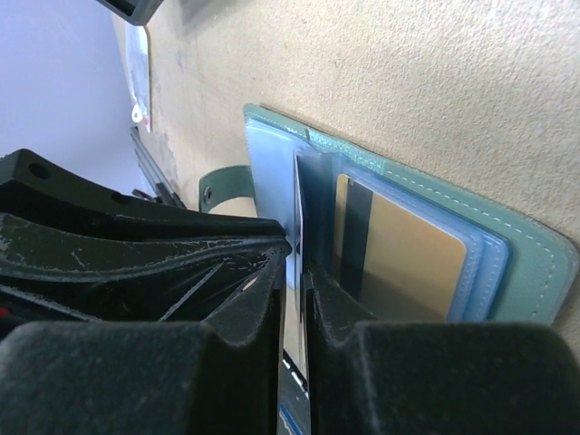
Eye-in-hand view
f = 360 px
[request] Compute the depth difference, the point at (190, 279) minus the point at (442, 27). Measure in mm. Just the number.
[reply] 78
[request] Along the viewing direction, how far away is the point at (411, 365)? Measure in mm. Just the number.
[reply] 32
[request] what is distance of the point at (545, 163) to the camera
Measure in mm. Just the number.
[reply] 77
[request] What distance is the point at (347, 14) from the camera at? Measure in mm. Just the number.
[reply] 115
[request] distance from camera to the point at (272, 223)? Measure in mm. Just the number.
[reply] 186
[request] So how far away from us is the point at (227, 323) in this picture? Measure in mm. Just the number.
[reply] 76
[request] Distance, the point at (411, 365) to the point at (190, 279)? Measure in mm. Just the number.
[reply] 147
